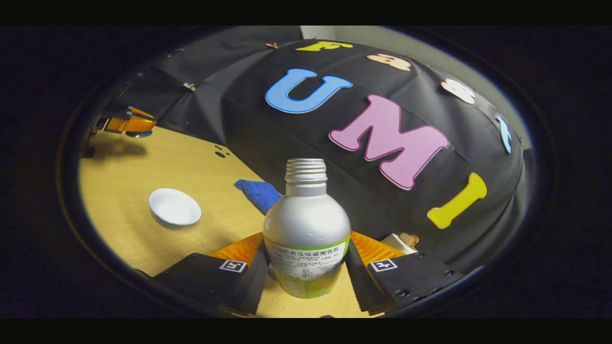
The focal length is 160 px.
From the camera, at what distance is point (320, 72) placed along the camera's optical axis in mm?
447

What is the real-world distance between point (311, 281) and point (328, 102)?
56.3 cm

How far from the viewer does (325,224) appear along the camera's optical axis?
0.09 metres

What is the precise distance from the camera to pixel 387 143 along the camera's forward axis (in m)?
0.45

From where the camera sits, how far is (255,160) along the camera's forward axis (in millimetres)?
614

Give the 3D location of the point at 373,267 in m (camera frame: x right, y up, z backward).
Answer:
(0.039, -0.061, -0.068)

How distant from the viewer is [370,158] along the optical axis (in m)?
0.47

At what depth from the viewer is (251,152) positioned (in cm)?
60.6

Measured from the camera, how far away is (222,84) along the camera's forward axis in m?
0.43

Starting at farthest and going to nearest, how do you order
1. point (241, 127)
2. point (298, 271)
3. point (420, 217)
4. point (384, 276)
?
point (241, 127) → point (420, 217) → point (298, 271) → point (384, 276)

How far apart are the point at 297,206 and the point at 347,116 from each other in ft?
1.58

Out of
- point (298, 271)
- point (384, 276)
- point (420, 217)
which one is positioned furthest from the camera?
point (420, 217)

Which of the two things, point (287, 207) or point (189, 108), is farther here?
point (189, 108)

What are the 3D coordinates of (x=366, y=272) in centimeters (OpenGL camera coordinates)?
(3.5, -6.5, -6.9)

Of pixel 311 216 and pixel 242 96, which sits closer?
pixel 311 216

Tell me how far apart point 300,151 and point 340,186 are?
0.672 ft

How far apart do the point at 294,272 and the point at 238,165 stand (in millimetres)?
556

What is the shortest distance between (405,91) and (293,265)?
0.66 metres

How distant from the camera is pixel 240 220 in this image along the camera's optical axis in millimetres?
292

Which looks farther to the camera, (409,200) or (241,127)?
(241,127)

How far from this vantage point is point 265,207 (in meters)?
0.38

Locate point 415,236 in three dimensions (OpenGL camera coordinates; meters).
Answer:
(0.428, -0.269, -0.440)

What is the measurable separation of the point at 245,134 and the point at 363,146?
47.2cm
